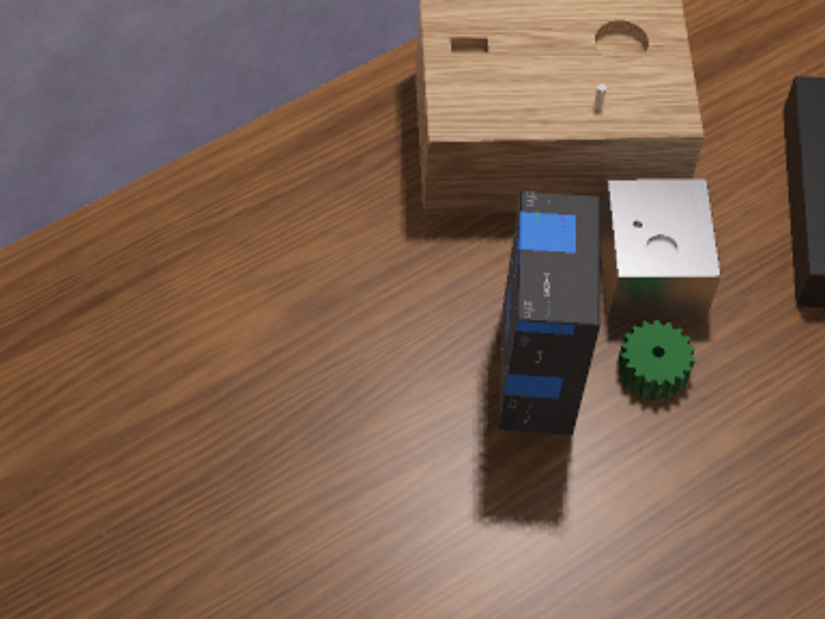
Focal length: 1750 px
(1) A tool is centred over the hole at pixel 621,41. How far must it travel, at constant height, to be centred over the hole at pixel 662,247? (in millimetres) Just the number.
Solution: 122
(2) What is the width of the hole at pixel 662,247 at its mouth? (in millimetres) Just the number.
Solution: 17
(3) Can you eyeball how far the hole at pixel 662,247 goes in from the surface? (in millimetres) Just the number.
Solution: 4
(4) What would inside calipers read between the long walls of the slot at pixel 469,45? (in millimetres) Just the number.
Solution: 11
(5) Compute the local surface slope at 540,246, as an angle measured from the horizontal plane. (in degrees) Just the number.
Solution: 0
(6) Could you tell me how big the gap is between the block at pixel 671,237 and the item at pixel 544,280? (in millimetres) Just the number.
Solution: 18
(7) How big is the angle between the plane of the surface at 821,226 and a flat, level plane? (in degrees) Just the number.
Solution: 0
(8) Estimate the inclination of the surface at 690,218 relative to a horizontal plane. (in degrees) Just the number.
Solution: 0
